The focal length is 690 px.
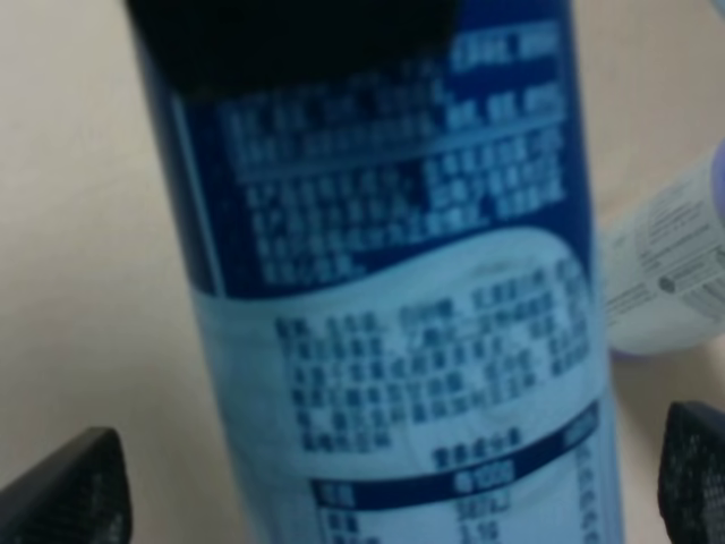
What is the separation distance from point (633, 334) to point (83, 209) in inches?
9.31

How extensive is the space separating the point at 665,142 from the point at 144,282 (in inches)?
10.96

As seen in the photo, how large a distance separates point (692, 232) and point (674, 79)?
0.192 meters

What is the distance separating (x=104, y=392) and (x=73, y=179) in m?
0.089

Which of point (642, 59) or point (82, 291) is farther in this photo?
point (642, 59)

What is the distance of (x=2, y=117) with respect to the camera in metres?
0.287

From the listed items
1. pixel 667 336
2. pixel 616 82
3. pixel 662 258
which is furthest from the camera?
pixel 616 82

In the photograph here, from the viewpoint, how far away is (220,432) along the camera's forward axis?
0.880 feet

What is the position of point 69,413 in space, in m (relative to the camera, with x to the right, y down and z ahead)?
(-0.109, 0.052, 0.256)

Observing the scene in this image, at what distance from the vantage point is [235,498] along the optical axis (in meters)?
0.263

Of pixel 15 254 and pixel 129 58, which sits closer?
pixel 15 254

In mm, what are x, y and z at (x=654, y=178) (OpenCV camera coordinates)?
(151, -49, 364)

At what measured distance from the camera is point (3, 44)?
297 millimetres

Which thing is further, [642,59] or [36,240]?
[642,59]

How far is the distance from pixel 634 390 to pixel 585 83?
16.5 cm

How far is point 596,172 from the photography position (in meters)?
0.357

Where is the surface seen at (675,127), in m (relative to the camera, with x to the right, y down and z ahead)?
(0.170, -0.079, 0.381)

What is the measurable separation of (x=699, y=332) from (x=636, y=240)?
0.044 m

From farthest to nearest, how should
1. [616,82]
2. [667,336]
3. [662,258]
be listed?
[616,82] > [667,336] > [662,258]

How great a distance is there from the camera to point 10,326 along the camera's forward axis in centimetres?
26.1

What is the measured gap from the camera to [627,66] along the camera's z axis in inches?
15.28

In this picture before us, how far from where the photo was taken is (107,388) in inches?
10.35

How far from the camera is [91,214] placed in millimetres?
283
